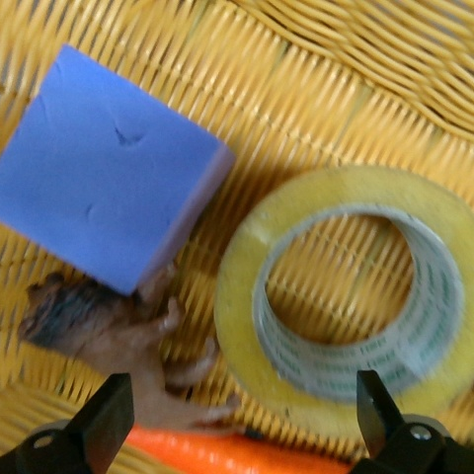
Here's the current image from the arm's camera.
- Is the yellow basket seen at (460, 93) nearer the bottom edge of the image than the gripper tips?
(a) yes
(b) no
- b
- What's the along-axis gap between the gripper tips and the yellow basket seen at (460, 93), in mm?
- 7 mm
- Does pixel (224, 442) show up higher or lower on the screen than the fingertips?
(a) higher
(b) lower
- b
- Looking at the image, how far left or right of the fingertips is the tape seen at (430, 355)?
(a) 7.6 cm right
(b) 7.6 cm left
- a
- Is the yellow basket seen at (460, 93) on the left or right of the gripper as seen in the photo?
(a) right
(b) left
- a
